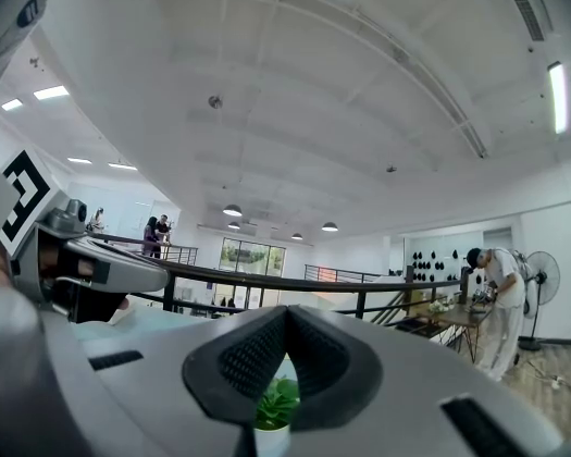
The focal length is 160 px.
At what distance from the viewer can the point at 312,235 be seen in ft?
24.171

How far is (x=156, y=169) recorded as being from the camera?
262.3cm

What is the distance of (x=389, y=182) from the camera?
13.038 feet

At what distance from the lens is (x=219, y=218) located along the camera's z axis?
260.64 inches

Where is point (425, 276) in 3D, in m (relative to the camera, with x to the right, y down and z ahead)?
(4.498, 1.574, 4.179)

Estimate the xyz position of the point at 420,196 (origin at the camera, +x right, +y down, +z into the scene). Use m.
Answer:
(3.228, -0.765, 3.216)

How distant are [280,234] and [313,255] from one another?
183.3 centimetres

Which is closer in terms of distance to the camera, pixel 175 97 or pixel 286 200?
pixel 175 97

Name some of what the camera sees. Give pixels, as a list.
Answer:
- plant (278, 400)

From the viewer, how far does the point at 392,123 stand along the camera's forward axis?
7.413 ft

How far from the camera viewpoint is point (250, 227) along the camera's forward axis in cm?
702.8

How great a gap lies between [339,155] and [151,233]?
4844mm

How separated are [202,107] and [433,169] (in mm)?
5177

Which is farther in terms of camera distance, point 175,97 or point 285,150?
point 285,150

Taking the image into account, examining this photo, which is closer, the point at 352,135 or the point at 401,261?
the point at 352,135

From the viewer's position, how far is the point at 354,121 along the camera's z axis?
245.7 cm

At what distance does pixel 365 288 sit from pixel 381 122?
2.787m

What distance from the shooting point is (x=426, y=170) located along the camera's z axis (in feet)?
10.110
